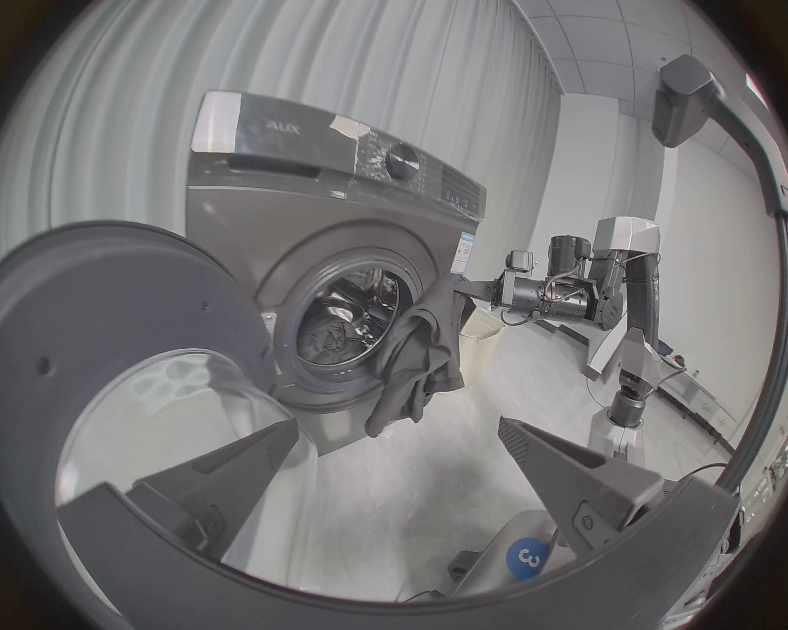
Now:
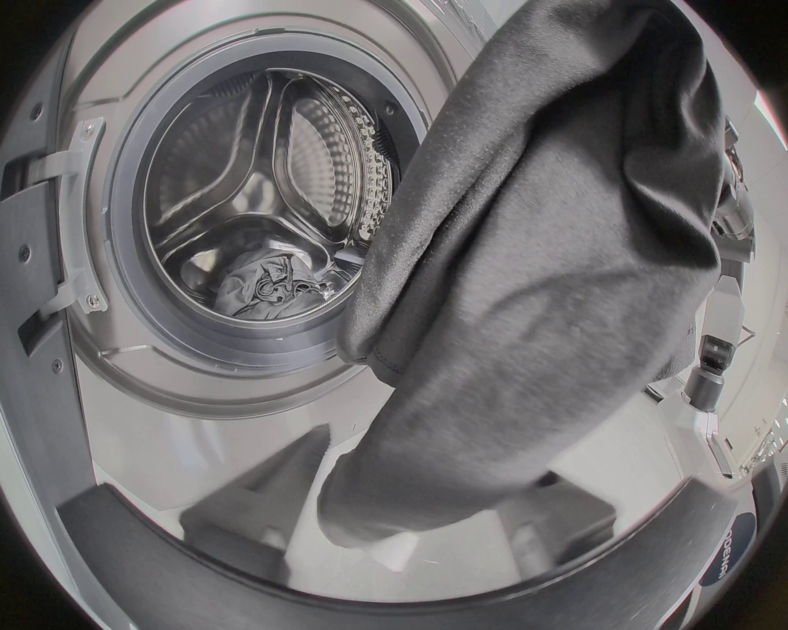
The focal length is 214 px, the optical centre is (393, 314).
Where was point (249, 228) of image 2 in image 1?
[314, 302]
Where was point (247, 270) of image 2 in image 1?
[318, 331]
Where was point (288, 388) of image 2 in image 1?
[348, 398]
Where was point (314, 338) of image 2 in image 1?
[360, 372]
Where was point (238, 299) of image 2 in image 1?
[315, 349]
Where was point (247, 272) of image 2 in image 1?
[318, 332]
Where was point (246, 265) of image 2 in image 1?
[317, 328]
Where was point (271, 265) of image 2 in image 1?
[332, 328]
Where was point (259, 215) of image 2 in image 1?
[319, 294]
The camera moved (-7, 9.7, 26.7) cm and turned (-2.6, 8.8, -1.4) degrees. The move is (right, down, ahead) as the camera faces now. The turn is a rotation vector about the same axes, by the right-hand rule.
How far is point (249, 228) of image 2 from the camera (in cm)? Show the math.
Match in image 1: (314, 302)
Lens distortion: too large to triangulate
Depth: about 36.8 cm
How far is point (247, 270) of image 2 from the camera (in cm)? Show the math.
Match in image 1: (318, 331)
Lens distortion: too large to triangulate
Depth: about 34.7 cm
